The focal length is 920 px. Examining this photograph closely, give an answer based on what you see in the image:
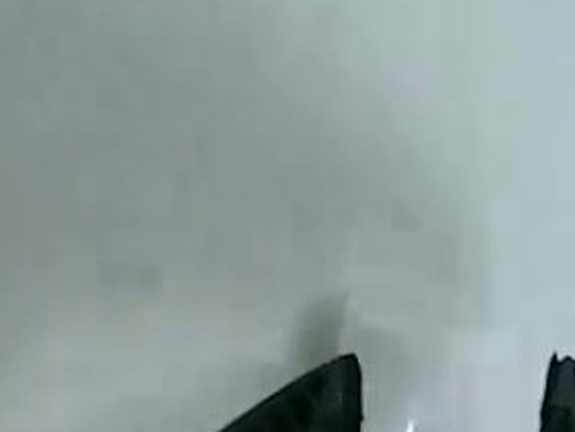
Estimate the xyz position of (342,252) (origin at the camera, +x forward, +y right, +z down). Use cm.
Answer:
(14.7, 0.9, 0.6)

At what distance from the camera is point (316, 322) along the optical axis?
0.149 m

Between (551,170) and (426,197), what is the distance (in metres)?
0.021

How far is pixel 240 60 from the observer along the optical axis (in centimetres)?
14.7

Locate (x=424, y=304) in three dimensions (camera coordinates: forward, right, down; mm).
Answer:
(147, 22, 14)

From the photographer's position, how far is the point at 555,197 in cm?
14.4

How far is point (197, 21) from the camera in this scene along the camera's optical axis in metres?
0.147

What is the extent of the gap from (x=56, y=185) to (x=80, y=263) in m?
0.012

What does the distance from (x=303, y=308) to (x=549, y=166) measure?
0.045 m

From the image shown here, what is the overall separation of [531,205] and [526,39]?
0.084ft

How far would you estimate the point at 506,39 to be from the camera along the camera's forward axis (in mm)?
143

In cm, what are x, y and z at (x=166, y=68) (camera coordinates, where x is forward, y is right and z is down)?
(14.8, -1.8, -2.2)

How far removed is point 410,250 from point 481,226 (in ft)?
0.040

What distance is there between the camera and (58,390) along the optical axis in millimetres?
154

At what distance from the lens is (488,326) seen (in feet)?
0.481

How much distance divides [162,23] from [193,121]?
1.5 cm

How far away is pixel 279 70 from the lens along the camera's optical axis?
147 millimetres

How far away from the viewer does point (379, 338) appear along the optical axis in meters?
0.148
